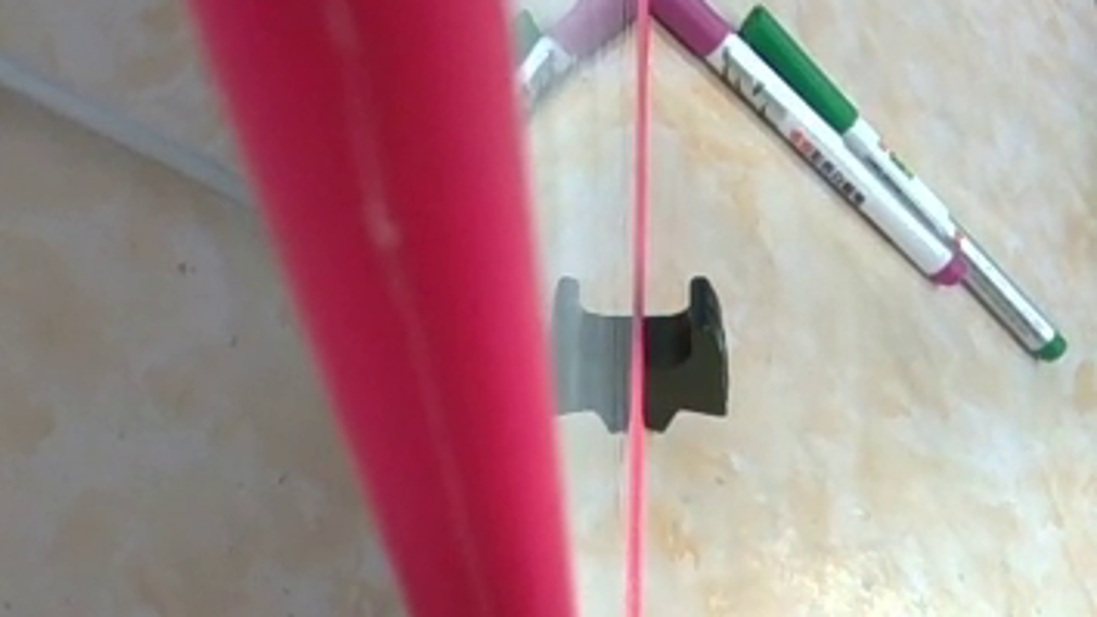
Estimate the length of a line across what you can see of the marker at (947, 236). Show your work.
Physical size: about 14.1 cm
Opposite edges: (748, 17), (1058, 359)
Size in the image = sqrt((1058 - 748)^2 + (359 - 17)^2) = 462 px
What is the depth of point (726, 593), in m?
0.285
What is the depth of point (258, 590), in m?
0.215
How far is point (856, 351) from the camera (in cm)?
35.3
